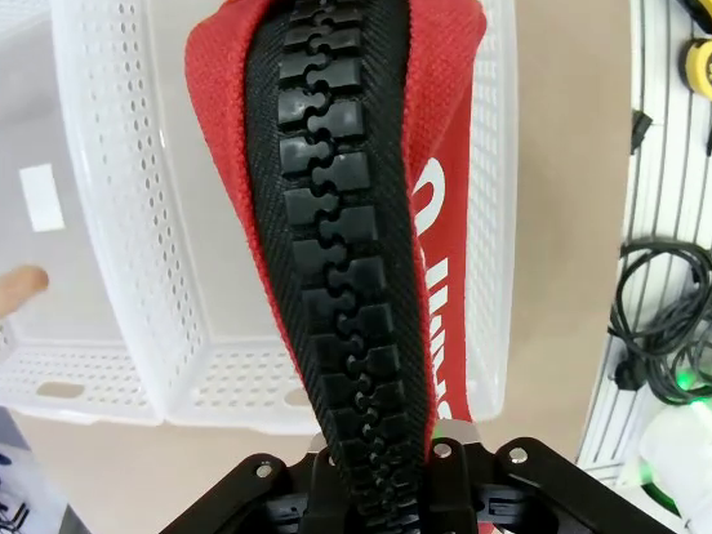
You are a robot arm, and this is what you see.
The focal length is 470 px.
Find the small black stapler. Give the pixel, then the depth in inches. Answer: I can't spot any small black stapler.
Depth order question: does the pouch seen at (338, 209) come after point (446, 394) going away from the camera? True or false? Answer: false
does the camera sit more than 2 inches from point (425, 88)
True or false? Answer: true
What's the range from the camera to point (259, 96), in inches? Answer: The range from the camera to point (259, 96) is 2.6 inches.
